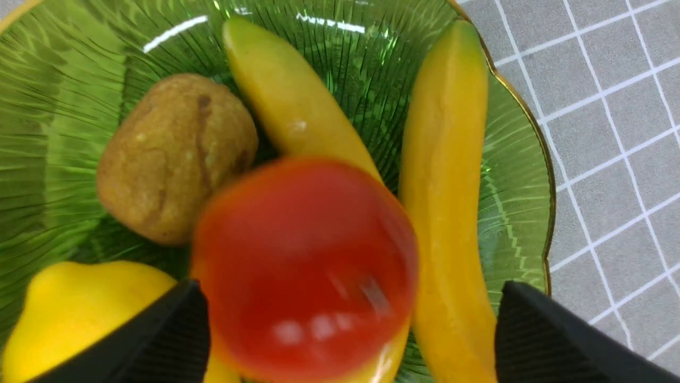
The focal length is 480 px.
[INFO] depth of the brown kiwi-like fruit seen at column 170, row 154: 162 millimetres
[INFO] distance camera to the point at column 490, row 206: 239 millimetres
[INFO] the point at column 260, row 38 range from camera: 199 millimetres
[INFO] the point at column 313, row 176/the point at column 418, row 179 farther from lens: The point at column 418, row 179
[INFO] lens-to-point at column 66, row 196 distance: 189 millimetres
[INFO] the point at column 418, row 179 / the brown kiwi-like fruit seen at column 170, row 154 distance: 101 millimetres
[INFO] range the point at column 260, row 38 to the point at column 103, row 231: 101 millimetres
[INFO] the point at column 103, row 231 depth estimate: 195 millimetres
